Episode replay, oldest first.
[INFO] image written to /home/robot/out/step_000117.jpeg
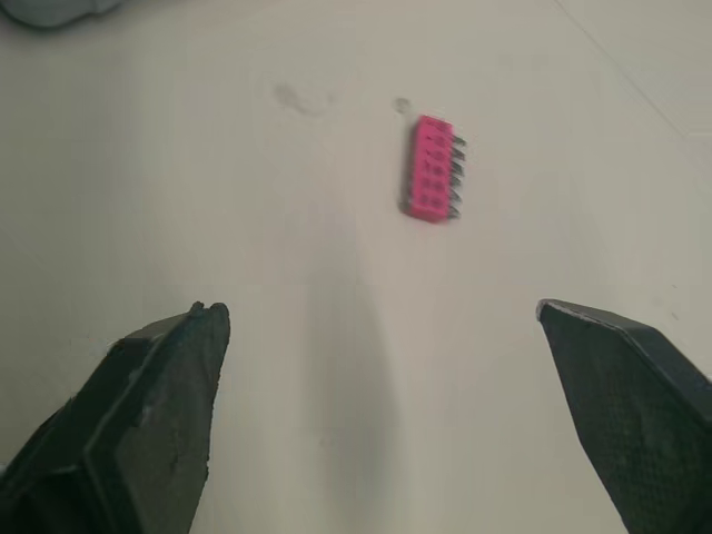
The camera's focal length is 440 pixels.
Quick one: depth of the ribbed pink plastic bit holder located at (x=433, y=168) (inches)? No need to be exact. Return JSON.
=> {"value_in": 7}
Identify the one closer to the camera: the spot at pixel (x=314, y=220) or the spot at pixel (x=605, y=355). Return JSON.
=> {"value": "spot at pixel (x=605, y=355)"}
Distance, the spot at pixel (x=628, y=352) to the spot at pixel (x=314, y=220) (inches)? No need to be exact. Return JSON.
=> {"value_in": 5}
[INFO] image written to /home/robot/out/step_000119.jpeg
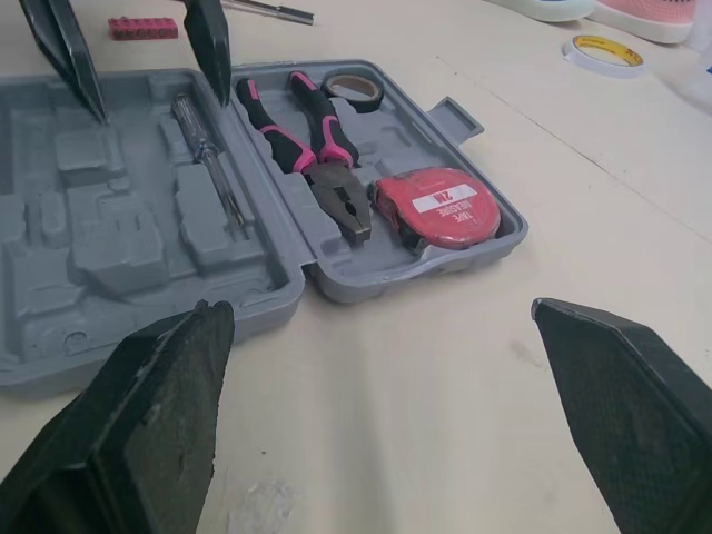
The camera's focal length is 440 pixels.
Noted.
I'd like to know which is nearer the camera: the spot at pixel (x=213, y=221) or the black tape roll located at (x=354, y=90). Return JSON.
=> {"value": "spot at pixel (x=213, y=221)"}
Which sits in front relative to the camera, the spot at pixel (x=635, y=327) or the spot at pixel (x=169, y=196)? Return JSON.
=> {"value": "spot at pixel (x=635, y=327)"}
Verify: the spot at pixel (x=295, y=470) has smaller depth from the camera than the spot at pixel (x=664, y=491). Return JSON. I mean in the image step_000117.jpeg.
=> {"value": false}
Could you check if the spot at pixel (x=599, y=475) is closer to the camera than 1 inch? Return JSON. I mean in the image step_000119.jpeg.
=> {"value": false}
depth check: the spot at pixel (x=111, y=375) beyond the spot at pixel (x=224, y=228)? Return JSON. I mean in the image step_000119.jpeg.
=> {"value": false}
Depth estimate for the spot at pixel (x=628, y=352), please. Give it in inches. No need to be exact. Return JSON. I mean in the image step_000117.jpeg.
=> {"value_in": 3}
